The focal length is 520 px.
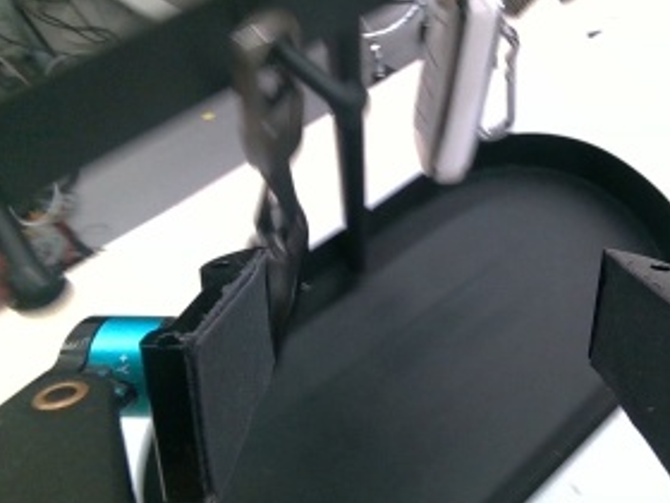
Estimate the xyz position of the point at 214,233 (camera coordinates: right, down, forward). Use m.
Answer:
(-0.076, -0.011, 0.342)

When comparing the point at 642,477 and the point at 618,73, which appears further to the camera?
the point at 618,73

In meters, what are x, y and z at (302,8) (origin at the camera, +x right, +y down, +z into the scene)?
(-0.008, -0.059, 0.129)

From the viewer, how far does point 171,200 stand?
45.53 inches

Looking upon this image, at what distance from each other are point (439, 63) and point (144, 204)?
109.0cm

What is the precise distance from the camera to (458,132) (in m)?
0.166

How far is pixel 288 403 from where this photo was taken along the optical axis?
0.261 m

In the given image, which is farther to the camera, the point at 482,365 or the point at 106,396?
the point at 482,365

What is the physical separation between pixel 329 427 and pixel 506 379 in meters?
0.091

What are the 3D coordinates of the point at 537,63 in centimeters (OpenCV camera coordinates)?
(15.5, -14.4, 38.5)

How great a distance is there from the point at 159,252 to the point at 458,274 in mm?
188

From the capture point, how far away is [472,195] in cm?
31.0

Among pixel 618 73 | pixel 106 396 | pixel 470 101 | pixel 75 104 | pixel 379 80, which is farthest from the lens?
pixel 379 80

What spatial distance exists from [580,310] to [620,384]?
193mm

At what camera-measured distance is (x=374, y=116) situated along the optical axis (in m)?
0.376

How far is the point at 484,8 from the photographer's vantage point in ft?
0.468

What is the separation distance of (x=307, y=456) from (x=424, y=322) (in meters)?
0.089

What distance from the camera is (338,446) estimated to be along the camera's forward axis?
248mm

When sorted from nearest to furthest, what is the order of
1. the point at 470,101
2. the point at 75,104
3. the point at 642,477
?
the point at 75,104 → the point at 470,101 → the point at 642,477

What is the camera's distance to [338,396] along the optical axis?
10.23 inches

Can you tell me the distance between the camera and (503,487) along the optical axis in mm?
230

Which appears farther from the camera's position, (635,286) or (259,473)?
(259,473)

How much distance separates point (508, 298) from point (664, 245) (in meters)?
0.094
